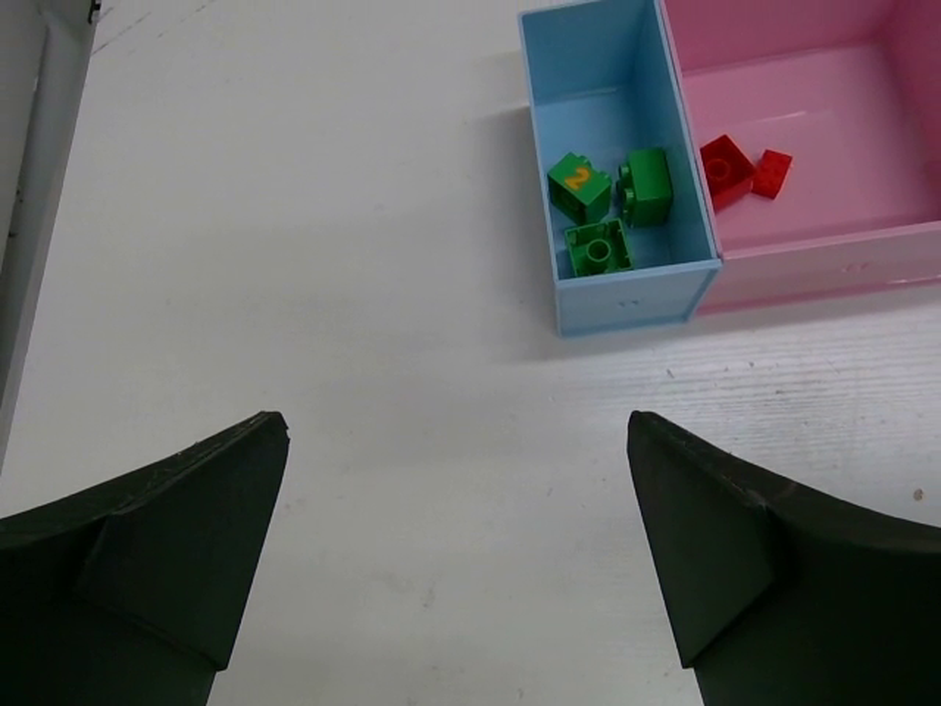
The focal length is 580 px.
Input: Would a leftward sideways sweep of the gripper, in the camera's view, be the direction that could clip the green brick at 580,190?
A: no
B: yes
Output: A: no
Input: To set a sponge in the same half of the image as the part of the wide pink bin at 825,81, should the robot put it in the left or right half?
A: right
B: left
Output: A: right
